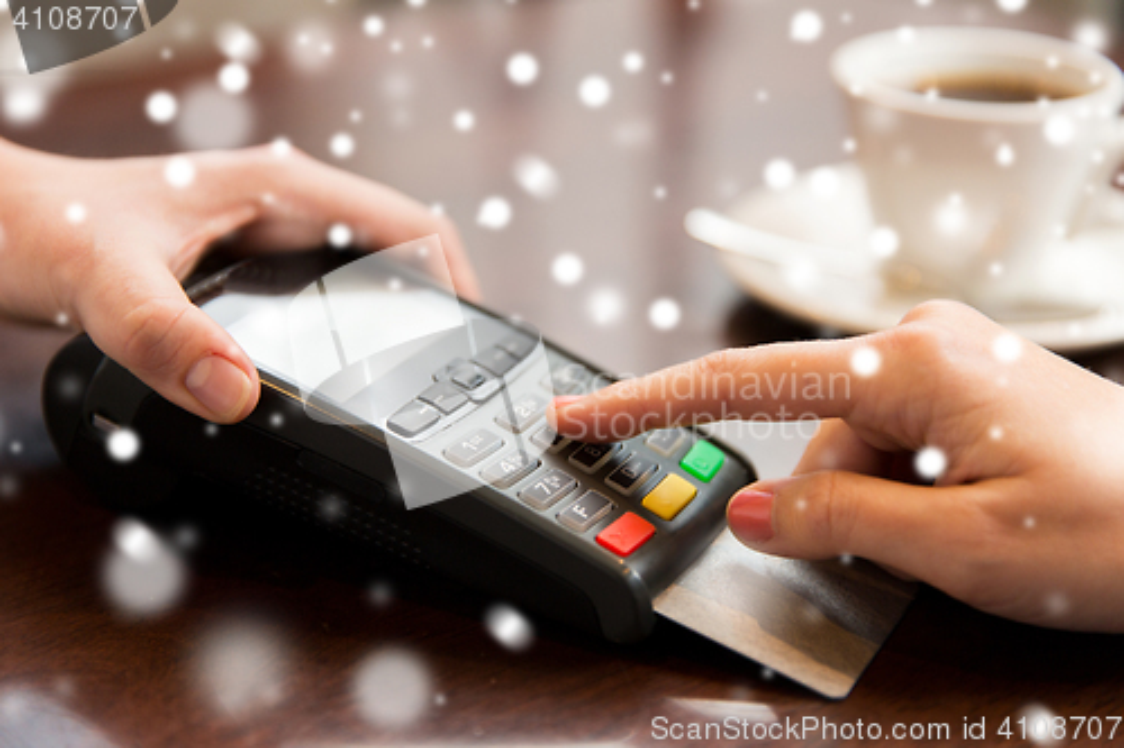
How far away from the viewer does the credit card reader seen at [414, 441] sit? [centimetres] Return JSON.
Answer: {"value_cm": 34.3}
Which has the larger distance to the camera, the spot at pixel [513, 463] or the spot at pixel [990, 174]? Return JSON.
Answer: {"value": "spot at pixel [990, 174]"}
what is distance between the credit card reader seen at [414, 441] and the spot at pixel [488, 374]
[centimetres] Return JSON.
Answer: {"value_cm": 4.2}
